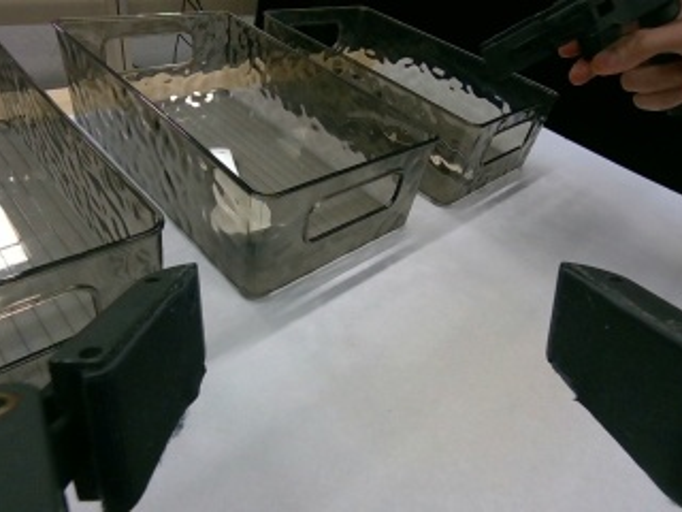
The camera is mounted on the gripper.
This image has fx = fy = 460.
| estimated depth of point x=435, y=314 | 11.6 inches |
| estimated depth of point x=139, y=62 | 16.0 inches |
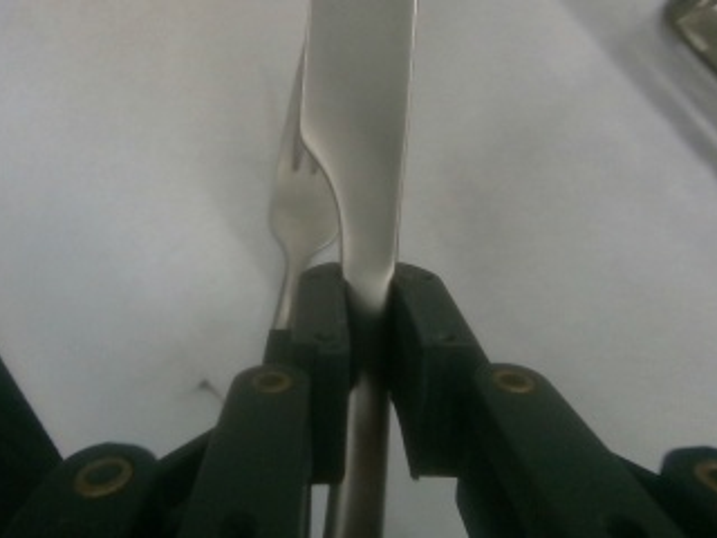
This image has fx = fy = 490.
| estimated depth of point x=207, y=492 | 1.9 inches |
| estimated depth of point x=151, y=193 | 5.9 inches |
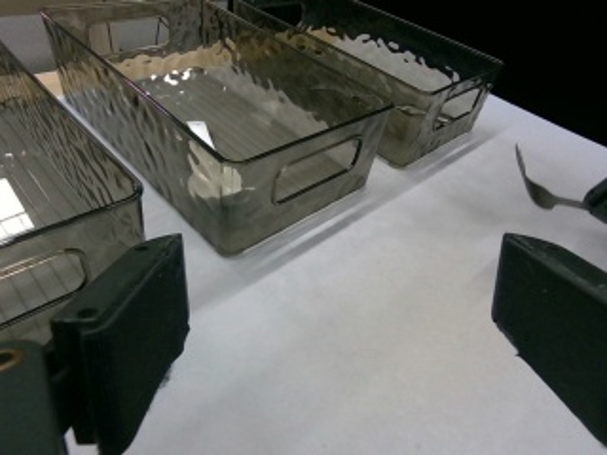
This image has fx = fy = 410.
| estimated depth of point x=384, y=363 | 9.2 inches |
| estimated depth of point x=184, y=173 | 10.3 inches |
